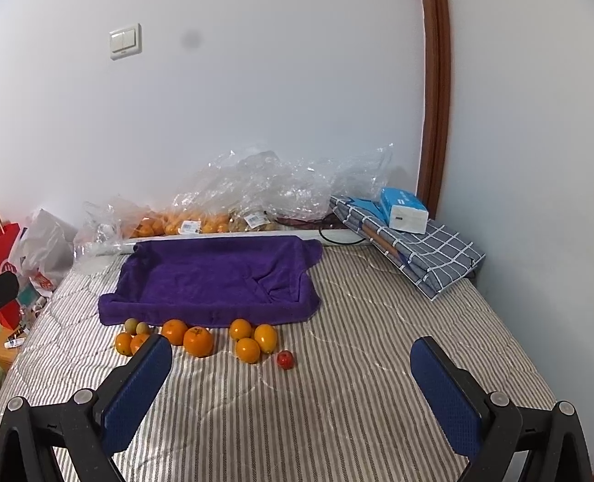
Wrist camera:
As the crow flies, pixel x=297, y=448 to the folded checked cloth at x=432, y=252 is 45.4cm.
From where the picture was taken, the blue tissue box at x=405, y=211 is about 57.0cm away.
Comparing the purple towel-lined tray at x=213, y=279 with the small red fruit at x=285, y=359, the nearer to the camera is the small red fruit.
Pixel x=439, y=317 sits 41.7cm from the camera.
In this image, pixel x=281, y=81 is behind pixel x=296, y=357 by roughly 24.3cm.
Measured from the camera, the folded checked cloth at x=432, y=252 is 53.7cm away.
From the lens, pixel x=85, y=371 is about 30.0cm away.
